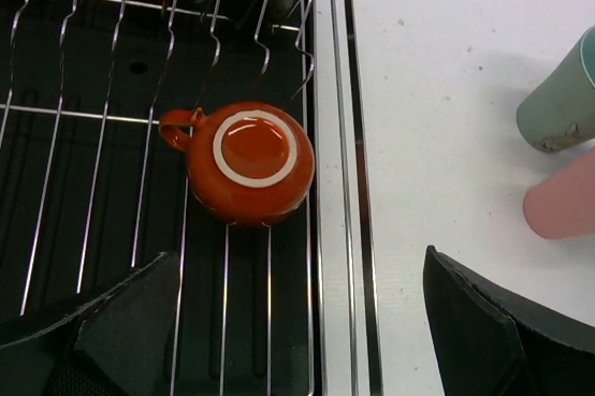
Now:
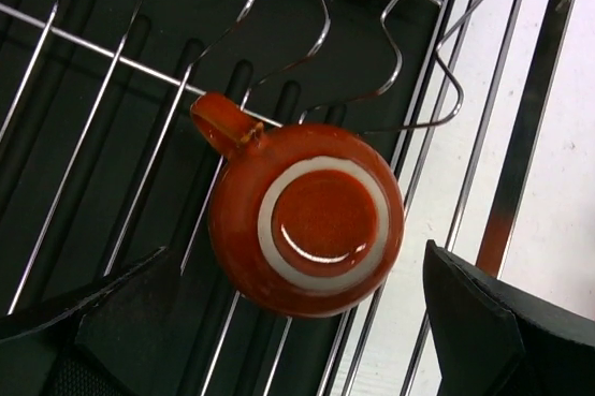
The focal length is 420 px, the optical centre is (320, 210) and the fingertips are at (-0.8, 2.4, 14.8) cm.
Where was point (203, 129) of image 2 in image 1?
[169, 139]
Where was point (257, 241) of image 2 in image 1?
[217, 168]
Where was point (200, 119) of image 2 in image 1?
[165, 127]
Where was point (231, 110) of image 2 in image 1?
[181, 113]
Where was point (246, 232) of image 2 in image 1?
[208, 165]
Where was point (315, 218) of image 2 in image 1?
[248, 147]
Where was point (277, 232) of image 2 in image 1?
[227, 159]
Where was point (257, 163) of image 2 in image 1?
[204, 129]
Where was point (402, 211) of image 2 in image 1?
[308, 142]
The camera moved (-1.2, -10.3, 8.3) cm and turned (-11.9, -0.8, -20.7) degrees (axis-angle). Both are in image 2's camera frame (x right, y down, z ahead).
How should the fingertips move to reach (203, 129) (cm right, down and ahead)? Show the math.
Match in image 1: (169, 139)
Lens distortion: small
With the camera's turn undone = (169, 139) rotated by (11.9, 0.8, 20.7) degrees = (218, -6)
Shift in y = -6 - 129 = -135 px
Pixels from centre = -6 - 210 = -216 px
Depth = (focal length * move down - pixels from centre * move ahead) / shift = (420 * (-10.3) - (-216) * 8.3) / (-135) = (-4326 - (-1792.8)) / (-135) = -2533.2 / (-135) = 18.8 cm
Right of the camera = (x - centre x) * depth / focal length = (203 - 320) * 18.8 / 420 = -5.2 cm
Down from the camera = (y - centre y) * depth / focal length = (129 - 210) * 18.8 / 420 = -3.6 cm
From the fingertips = (right, down, depth) - fingertips = (-5.2, -3.6, 18.8) - (-0.8, 2.4, 14.8) = (-4.4, -6.0, 4.0) cm
Between the fingers? no
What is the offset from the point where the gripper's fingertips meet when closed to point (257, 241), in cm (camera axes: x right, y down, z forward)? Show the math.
Match in image 1: (217, 168)
Lens distortion: small
With the camera's turn undone = (217, 168) rotated by (11.9, 0.8, 20.7) degrees = (257, 44)
Shift in y = 44 - 241 = -197 px
Pixels from centre = 44 - 210 = -166 px
Depth = (focal length * move down - pixels from centre * move ahead) / shift = (420 * (-10.3) - (-166) * 8.3) / (-197) = (-4326 - (-1377.8)) / (-197) = -2948.2 / (-197) = 15.0 cm
Right of the camera = (x - centre x) * depth / focal length = (257 - 320) * 15.0 / 420 = -2.2 cm
Down from the camera = (y - centre y) * depth / focal length = (241 - 210) * 15.0 / 420 = 1.1 cm
From the fingertips = (right, down, depth) - fingertips = (-2.2, 1.1, 15.0) - (-0.8, 2.4, 14.8) = (-1.4, -1.3, 0.2) cm
Between the fingers? maybe
